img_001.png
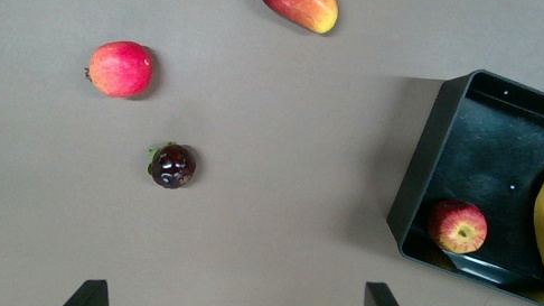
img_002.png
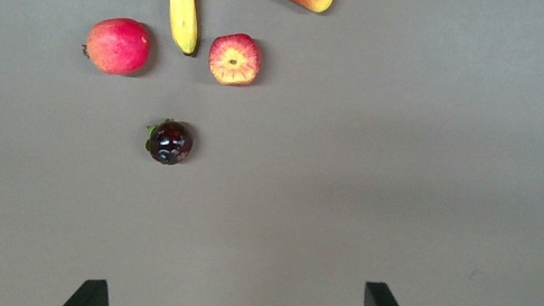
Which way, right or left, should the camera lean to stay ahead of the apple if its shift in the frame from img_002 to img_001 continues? right
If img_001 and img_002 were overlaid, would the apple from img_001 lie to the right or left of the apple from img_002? right
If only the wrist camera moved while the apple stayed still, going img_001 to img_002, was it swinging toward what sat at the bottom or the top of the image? the bottom
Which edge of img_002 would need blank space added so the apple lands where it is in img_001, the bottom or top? top
